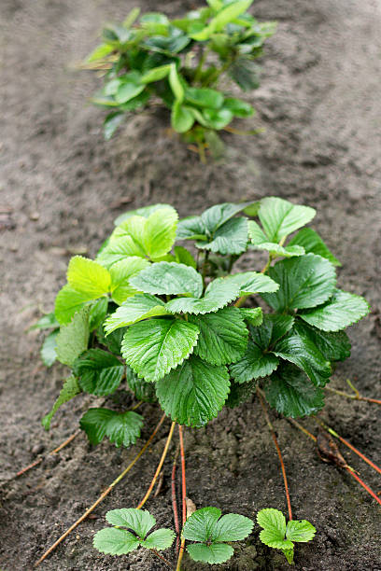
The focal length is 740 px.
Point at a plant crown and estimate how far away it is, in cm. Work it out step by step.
Location: (201, 317)
Edge pixels: (44, 348), (360, 298)
Size in the image = √((360 − 44)² + (348 − 298)²) = 320 px
Real size ≈ 31.0 cm
Depth = focal length × real size / size in the image = 740 × 31.0 / 320 = 71.7 cm
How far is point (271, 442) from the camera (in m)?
0.766
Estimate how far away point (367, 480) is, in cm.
73.6
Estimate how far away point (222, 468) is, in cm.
74.6
